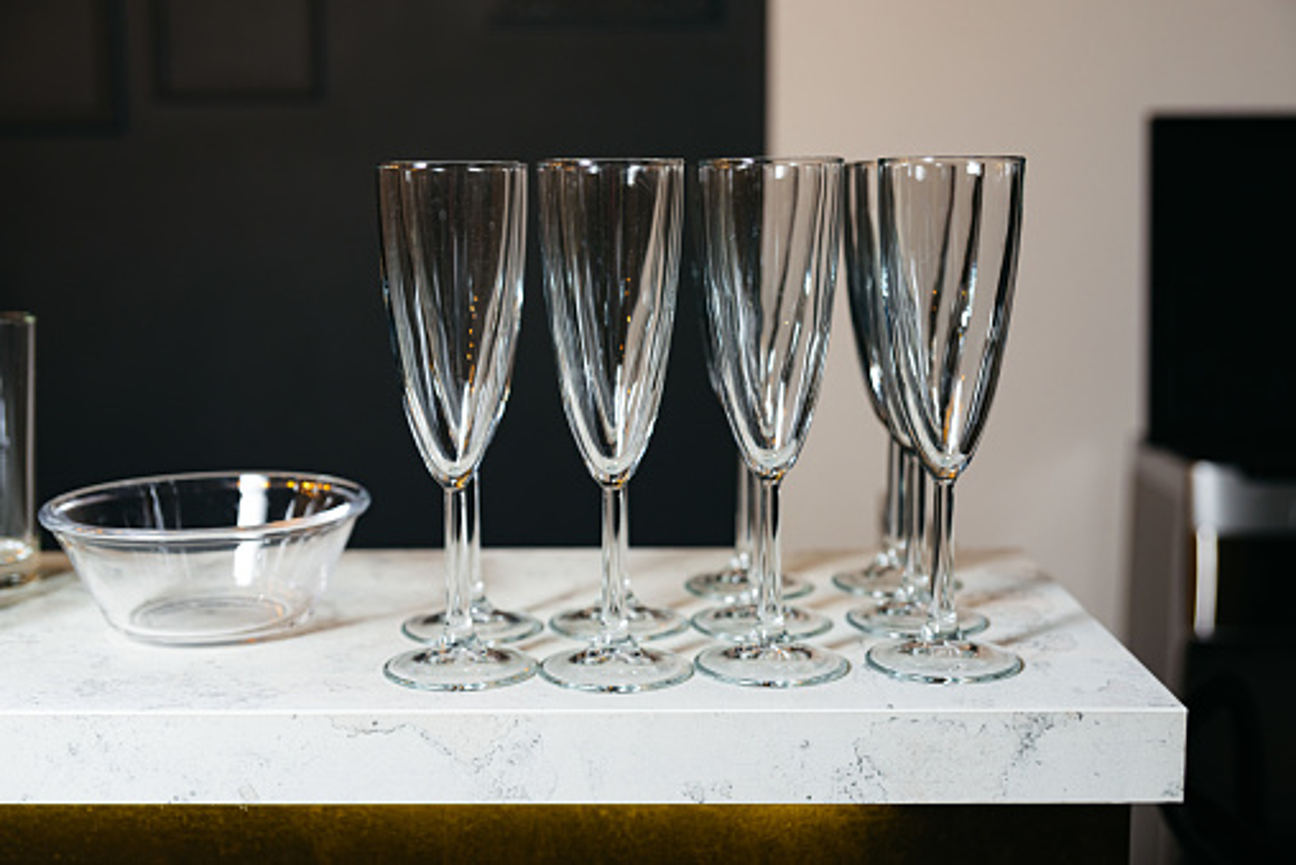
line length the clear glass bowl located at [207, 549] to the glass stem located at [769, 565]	22.5 cm.
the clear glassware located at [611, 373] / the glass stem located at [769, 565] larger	The clear glassware.
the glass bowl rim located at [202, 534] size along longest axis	13.8 cm.
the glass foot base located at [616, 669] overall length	5.9 cm.
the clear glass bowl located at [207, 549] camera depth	96.6 cm.
